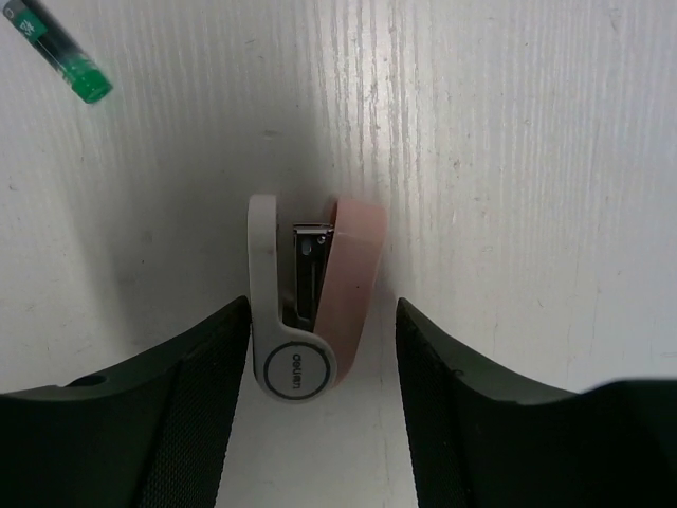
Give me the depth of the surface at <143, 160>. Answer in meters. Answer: The depth is 0.132 meters.
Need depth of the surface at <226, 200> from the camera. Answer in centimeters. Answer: That's 13.8 centimeters.
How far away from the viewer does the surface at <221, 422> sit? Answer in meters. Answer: Looks like 0.114 meters.
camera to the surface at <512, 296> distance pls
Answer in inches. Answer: Maybe 6.2 inches.
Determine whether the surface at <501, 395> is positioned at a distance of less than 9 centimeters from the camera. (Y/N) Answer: Y
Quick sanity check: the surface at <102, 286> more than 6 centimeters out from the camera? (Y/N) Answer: Y
